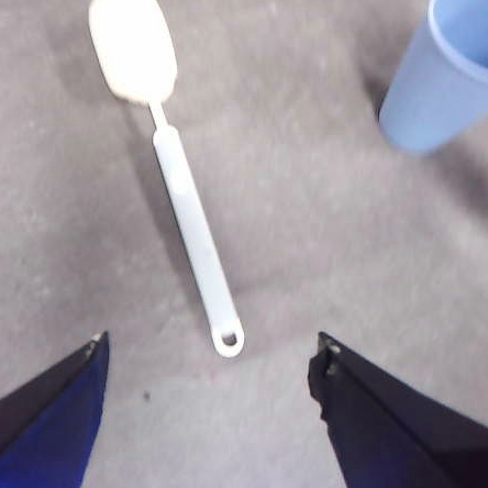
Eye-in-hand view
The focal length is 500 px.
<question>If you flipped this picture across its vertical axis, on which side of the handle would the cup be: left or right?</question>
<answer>left</answer>
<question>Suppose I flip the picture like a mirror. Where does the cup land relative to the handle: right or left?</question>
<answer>left</answer>
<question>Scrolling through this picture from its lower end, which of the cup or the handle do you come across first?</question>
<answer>the handle</answer>
